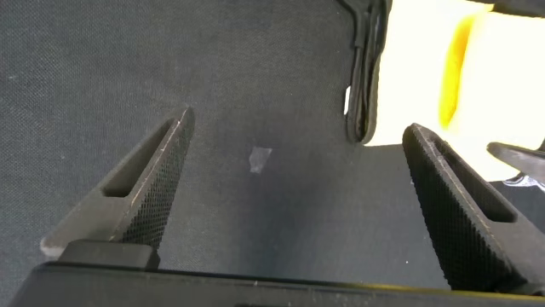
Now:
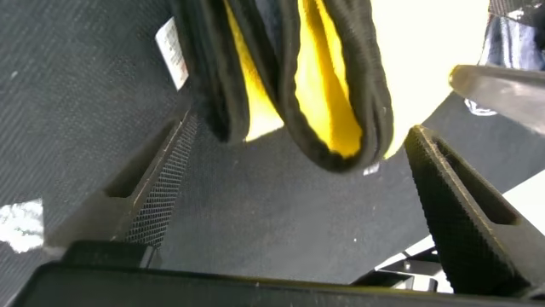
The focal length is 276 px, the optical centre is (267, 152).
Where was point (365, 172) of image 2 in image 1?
hidden
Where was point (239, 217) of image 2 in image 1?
[342, 199]
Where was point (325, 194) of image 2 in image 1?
[392, 207]
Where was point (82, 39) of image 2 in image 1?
[314, 89]
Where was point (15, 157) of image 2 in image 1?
[275, 126]
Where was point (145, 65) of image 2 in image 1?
[330, 103]
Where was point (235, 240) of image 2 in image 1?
[335, 214]
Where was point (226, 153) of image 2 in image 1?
[347, 156]
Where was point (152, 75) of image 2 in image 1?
[331, 108]
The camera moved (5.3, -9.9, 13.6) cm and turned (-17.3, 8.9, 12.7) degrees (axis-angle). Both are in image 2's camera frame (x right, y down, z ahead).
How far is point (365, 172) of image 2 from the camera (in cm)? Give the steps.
In image 1: hidden, so can't triangulate
Depth: about 23.2 cm
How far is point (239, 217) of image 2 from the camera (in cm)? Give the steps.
In image 1: (342, 199)
Lens distortion: small
Without the rotation = (342, 199) rotated by (17.3, -8.9, -12.7) degrees = (297, 103)
Disparity in y = 103 - 217 = -114 px
Pixels from centre = 103 - 152 = -49 px
Depth = (focal length * move down - pixels from centre * move ahead) / disparity = (276 * (-9.9) - (-49) * 13.6) / (-114) = (-2732.4 - (-666.4)) / (-114) = -2066 / (-114) = 18.1 cm
